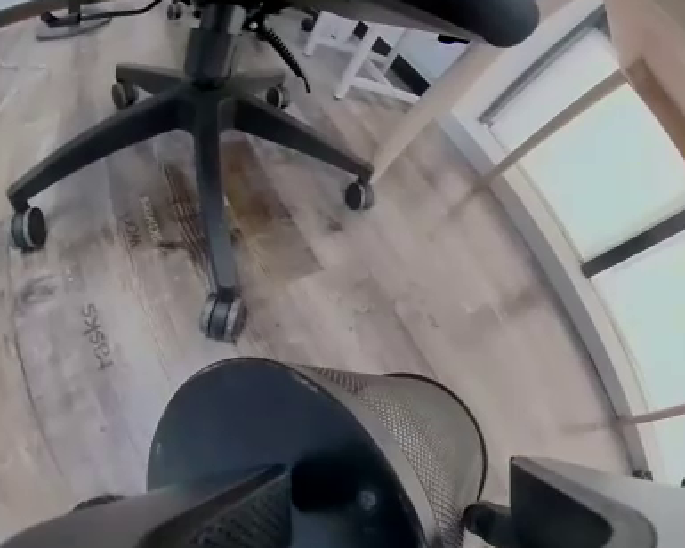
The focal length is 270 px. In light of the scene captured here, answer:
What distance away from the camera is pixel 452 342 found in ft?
1.780

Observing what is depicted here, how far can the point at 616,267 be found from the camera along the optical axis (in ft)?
2.811

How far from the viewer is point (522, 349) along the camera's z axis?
2.054 ft

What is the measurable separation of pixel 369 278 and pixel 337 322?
0.126m

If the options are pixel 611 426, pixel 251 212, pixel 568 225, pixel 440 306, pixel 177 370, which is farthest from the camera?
pixel 568 225

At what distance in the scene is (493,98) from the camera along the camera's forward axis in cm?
112.2

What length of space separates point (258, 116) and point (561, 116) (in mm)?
927

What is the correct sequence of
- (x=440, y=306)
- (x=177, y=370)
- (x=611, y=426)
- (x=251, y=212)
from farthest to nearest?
(x=611, y=426) > (x=440, y=306) > (x=251, y=212) > (x=177, y=370)

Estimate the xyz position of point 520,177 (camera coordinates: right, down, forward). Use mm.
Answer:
(814, -508, 1111)

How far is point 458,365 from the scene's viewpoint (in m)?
0.515

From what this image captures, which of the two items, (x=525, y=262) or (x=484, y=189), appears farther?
(x=484, y=189)

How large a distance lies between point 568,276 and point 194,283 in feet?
3.912

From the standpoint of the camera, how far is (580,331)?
0.813 metres

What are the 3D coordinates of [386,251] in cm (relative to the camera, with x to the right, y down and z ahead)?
(9.7, -5.1, 60.4)

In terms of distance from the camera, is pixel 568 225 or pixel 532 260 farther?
pixel 568 225

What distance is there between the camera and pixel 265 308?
1.436ft

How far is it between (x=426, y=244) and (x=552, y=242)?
2.249ft

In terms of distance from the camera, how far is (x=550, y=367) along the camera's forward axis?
0.644 meters

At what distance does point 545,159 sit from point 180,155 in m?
1.425

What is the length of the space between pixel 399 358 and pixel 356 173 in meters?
0.391

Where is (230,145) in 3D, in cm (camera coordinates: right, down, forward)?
(-25.3, -28.9, 59.6)

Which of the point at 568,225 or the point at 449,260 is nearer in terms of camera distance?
the point at 449,260

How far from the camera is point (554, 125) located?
721 millimetres
